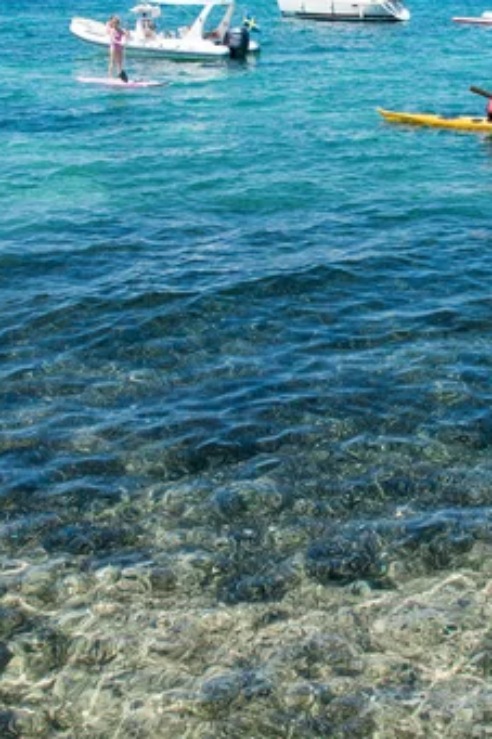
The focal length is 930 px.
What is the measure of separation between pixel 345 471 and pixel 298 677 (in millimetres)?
3428

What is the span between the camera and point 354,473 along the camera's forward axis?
11.1 meters

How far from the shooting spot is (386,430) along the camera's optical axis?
12086 mm

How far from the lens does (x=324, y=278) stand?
1748 centimetres

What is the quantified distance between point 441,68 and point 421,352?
127ft

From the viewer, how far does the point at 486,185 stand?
2484 centimetres

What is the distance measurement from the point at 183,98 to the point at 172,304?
79.8ft

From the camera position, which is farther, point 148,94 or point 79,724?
point 148,94

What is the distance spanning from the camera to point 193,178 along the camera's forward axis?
1000 inches

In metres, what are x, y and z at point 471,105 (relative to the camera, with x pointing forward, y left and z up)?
(37.07, -9.18, 10.78)

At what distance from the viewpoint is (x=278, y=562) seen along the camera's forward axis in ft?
31.8

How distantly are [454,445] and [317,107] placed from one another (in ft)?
91.6

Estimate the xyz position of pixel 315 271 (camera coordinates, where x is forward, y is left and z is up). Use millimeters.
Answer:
(17745, -1326, 1869)

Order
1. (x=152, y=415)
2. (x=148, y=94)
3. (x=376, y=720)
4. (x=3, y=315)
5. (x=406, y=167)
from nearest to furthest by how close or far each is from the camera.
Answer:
(x=376, y=720), (x=152, y=415), (x=3, y=315), (x=406, y=167), (x=148, y=94)

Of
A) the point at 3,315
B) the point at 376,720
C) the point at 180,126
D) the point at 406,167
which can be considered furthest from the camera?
the point at 180,126

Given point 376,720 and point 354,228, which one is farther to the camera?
point 354,228

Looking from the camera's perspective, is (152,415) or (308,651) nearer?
(308,651)

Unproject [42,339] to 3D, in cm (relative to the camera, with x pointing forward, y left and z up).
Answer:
(1518, 324, 50)

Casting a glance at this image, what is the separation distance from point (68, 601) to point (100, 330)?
6.78 metres

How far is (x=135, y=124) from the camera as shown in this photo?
3301 centimetres

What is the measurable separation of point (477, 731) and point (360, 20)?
237ft

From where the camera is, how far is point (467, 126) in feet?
102

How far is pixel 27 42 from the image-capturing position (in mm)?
59440
